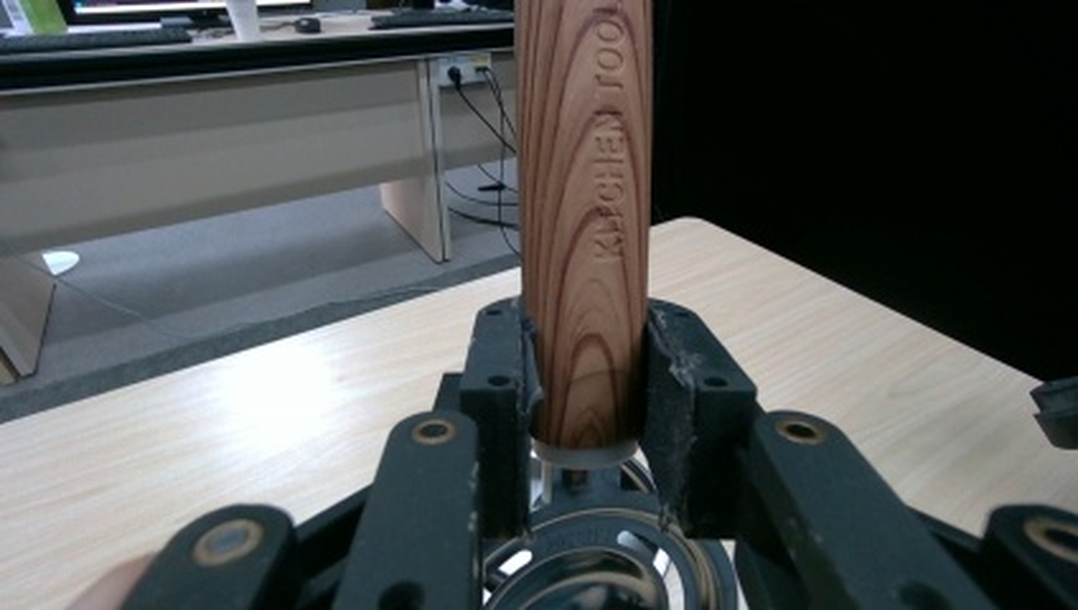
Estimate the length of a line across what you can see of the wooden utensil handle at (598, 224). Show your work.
Actual size ~ 2.2 cm
Edge pixels: (522, 224), (649, 224)
Apparent size = 649 - 522 = 127 px
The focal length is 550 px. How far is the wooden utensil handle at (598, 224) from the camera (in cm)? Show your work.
Depth = focal length * actual size / apparent size = 550 * 2.2 / 127 = 9.5 cm
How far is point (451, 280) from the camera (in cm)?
185.9
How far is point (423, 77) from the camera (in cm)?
156.6
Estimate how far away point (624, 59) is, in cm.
8.9
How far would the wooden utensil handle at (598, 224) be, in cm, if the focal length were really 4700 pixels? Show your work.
Depth = focal length * actual size / apparent size = 4700 * 2.2 / 127 = 81.4 cm
